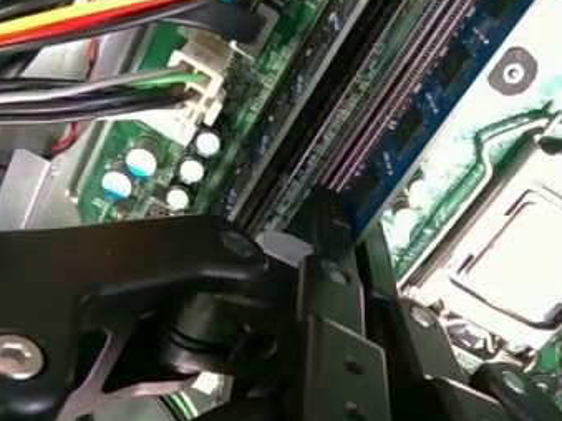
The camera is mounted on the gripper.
Please tell me the depth of the processor socket at column 536, row 251 as seen from the camera. (Unit: millimetres)
About 180mm.

Please tell me the depth of point column 319, row 140 as seen from the camera. (Unit: millimetres)
About 168mm.

Please tell me the depth of point column 325, row 236 as seen from the camera. (Unit: millimetres)
About 140mm.

Please tell me the depth of point column 471, row 226 as seen from the camera. (Unit: millimetres)
About 179mm.

Please tell me the depth of point column 189, row 169 as seen from the camera. (Unit: millimetres)
About 167mm.

Please tell me the depth of point column 524, row 362 as seen from the camera. (Unit: millimetres)
About 199mm.

Which is closer to the camera if you compare point column 484, row 375 and point column 276, row 148?
The nearer one is point column 484, row 375.

